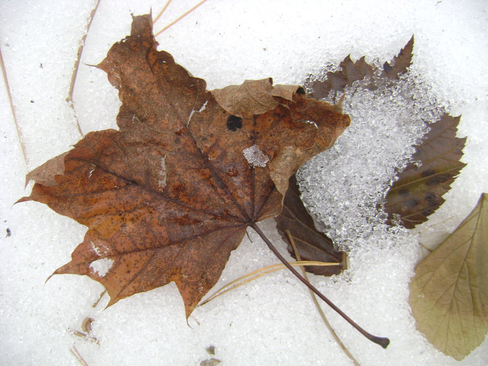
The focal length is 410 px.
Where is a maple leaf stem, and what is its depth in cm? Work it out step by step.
Pixel: (320, 294)
Opposite edges: (249, 225), (385, 347)
Size in pixels = √((385 - 249)² + (347 - 225)²) = 183 px
Physical size ≈ 6.3 cm
Distance from the camera = focal length × physical size / size in pixels = 410 × 6.3 / 183 = 14.1 cm
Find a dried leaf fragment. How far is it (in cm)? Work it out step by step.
Pixel: (427, 174)
Opposite edges: (400, 221), (459, 117)
Size in pixels = √((459 - 400)² + (221 - 117)²) = 120 px
Physical size ≈ 4.4 cm
Distance from the camera = focal length × physical size / size in pixels = 410 × 4.4 / 120 = 15.0 cm
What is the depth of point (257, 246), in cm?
16.1
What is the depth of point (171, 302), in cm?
16.0
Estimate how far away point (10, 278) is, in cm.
16.1
